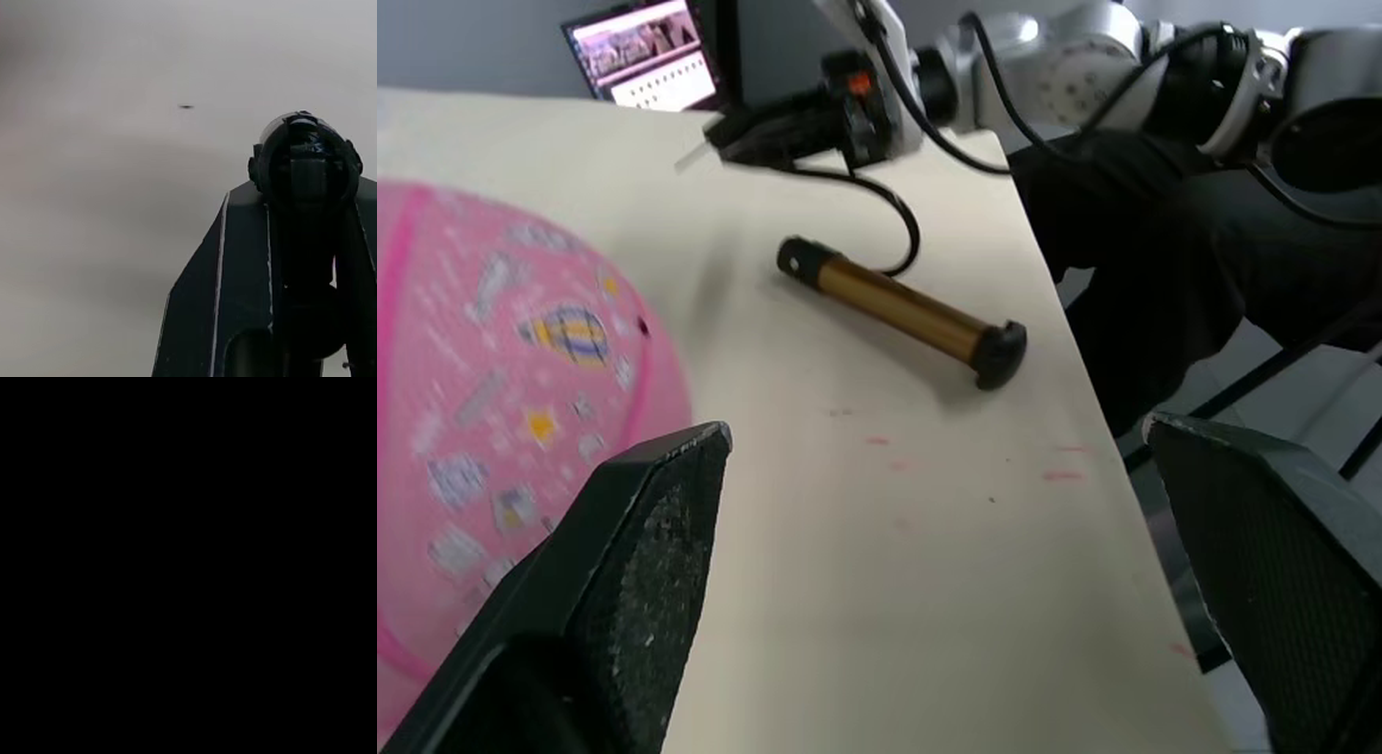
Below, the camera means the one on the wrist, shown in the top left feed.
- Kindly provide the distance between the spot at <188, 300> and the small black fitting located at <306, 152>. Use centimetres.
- I'd say 3.1 cm.
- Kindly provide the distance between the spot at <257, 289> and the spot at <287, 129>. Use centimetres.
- I'd say 2.9 cm.
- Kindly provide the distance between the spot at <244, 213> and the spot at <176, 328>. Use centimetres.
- I'd say 2.3 cm.
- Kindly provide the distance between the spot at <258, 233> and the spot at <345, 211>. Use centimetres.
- I'd say 1.6 cm.
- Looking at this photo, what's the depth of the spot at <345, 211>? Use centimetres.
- Around 7.7 cm.
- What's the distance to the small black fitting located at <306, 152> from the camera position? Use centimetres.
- Close to 7.6 cm.
